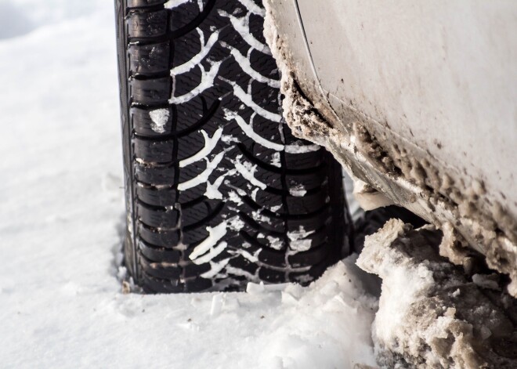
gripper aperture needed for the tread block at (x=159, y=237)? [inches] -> 1.0 inches
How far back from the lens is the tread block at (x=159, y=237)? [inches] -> 32.9 inches
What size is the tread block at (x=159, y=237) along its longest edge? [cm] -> 3.7 centimetres
